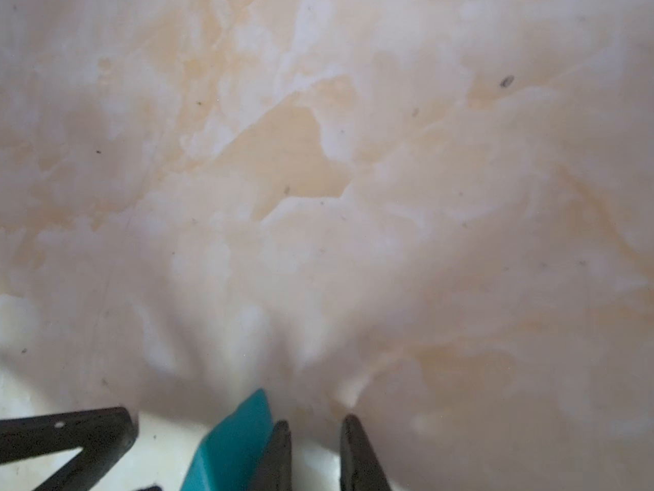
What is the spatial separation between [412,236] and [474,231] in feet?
0.05

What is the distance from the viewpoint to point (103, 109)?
0.12 meters

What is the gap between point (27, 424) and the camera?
0.331 feet

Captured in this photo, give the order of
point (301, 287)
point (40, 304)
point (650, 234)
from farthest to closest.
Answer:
point (40, 304) > point (301, 287) > point (650, 234)

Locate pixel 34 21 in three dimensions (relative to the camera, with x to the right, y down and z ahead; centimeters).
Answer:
(-11.8, -8.4, 13.2)

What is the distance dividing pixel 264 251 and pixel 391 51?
0.06 m

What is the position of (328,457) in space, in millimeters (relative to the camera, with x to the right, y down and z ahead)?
(0, 57, 99)

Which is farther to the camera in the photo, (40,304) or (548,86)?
(40,304)

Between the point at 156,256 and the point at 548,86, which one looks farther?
the point at 156,256

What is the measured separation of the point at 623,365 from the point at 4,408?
0.23 metres

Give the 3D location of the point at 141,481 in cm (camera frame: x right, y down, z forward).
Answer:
(-7.1, 8.3, 12.5)

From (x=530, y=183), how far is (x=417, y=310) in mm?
37

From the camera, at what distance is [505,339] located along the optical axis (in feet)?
0.27

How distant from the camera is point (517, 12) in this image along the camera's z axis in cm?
8.0

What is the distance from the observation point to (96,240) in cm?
12.6

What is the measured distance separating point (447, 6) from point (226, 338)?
0.342ft

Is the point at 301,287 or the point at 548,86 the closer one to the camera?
the point at 548,86

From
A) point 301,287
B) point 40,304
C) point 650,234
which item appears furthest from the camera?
point 40,304

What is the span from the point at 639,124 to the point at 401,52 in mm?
52

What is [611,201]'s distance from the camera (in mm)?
76

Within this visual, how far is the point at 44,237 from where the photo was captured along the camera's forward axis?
136 millimetres

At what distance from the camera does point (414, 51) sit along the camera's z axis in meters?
0.09

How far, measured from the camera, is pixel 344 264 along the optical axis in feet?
0.31
